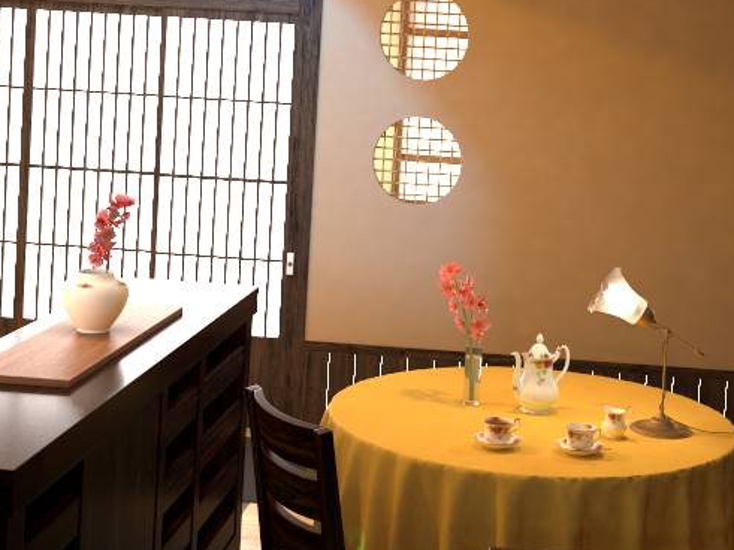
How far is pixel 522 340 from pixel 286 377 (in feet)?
3.77

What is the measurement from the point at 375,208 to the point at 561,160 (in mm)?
911

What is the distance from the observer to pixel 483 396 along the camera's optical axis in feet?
14.8

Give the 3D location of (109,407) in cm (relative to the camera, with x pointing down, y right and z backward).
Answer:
(31, -60, -324)

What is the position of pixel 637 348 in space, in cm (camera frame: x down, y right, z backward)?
(35, 128, -627)

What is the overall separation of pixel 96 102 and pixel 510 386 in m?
4.68

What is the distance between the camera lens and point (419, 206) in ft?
20.7

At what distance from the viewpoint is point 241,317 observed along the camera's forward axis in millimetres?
4572

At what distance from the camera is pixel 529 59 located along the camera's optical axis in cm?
613

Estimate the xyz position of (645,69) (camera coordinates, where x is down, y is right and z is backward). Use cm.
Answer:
(-95, 130, -606)

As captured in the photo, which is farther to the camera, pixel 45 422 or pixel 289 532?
pixel 289 532

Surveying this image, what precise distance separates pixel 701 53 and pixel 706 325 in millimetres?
1281

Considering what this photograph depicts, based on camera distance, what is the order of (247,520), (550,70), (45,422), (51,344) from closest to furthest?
(45,422)
(51,344)
(247,520)
(550,70)

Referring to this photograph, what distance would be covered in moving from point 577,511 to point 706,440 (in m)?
0.65

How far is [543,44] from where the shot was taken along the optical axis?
20.0 ft

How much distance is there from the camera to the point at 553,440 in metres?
4.04

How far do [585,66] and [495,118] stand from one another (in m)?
0.49

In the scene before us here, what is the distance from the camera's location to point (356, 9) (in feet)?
20.3

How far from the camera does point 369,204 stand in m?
6.34

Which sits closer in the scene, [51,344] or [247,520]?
[51,344]

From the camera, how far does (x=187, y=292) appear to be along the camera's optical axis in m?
4.64

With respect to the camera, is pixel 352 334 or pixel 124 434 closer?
pixel 124 434

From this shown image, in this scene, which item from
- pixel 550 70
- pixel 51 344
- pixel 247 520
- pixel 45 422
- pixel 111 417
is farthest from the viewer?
pixel 550 70
